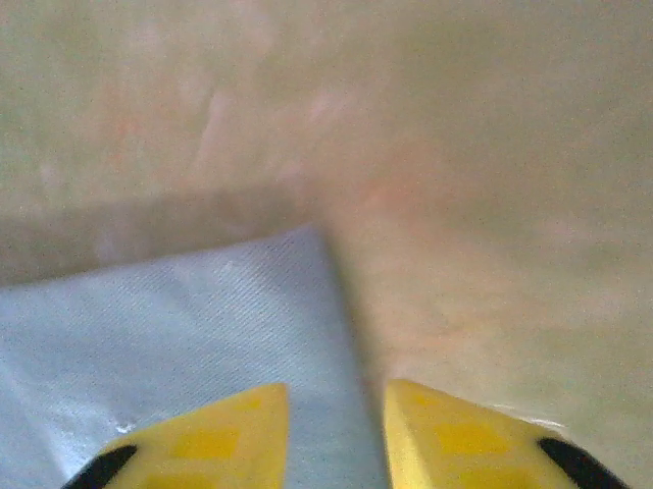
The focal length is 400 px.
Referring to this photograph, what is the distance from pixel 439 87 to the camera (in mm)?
115

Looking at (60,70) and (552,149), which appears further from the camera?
(60,70)

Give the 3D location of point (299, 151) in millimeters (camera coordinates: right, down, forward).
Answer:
(-10, -32, 134)

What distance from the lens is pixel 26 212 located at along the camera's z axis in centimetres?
18.8

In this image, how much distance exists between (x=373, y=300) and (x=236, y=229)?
57mm

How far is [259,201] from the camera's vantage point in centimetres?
14.3

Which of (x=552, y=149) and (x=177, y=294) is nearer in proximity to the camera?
(x=552, y=149)

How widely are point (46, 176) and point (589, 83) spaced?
0.210 m

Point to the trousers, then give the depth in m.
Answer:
(154, 336), 0.154 m

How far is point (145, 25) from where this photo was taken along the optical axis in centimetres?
14.4

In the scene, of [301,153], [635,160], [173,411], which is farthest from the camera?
[173,411]

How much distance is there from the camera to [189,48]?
140 millimetres

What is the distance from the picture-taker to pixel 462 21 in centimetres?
10.9

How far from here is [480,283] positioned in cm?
12.2

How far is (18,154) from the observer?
0.594 ft

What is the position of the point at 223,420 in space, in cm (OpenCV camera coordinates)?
(-1.9, 3.2, 7.3)

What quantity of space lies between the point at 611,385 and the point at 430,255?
6.4 centimetres

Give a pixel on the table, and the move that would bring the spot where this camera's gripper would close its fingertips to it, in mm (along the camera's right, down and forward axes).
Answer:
(490, 204), offset (45, -48, 24)

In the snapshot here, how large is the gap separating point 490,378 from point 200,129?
13.2cm
